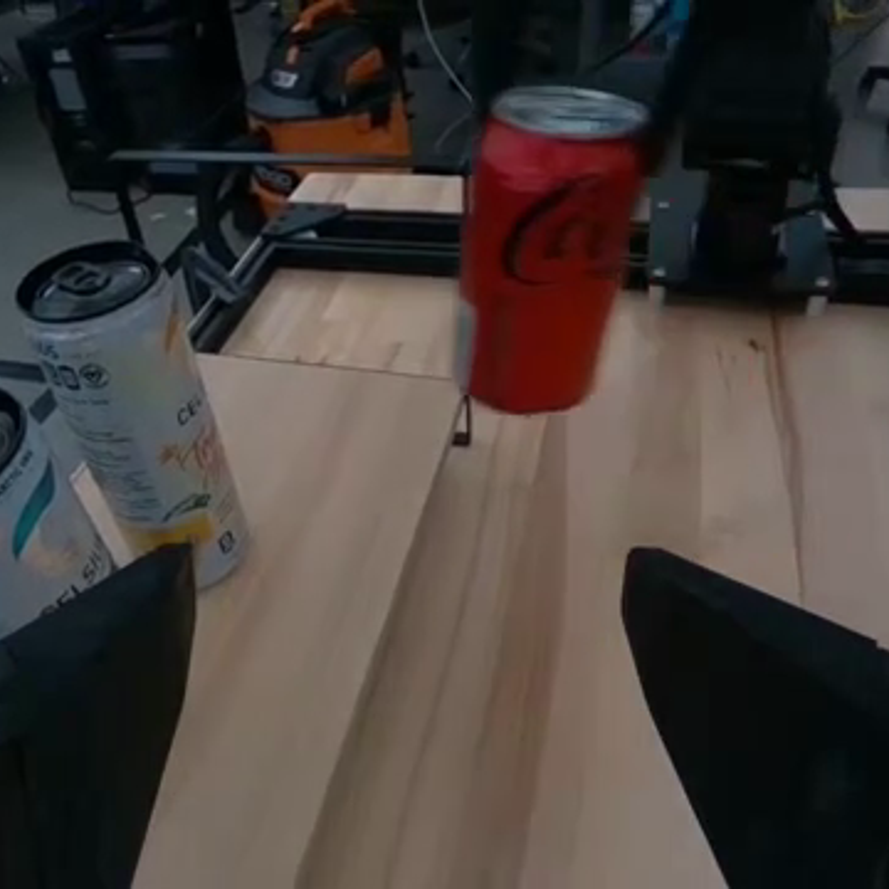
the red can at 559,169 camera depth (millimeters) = 275
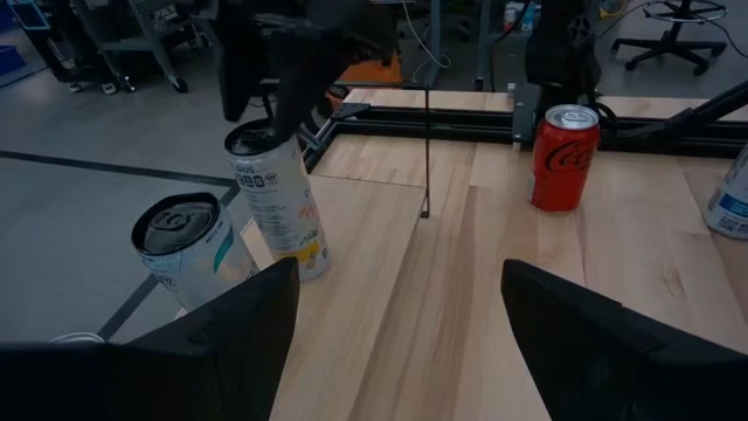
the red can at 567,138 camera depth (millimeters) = 408
